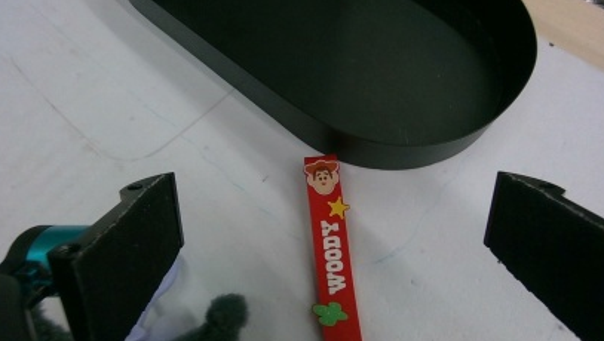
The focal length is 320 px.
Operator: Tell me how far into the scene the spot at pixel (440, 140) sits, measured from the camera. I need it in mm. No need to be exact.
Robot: 181 millimetres
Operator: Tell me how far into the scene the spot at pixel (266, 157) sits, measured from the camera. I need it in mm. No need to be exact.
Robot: 177 millimetres
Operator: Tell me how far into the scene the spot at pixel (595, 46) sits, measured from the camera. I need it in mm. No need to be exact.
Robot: 237 millimetres
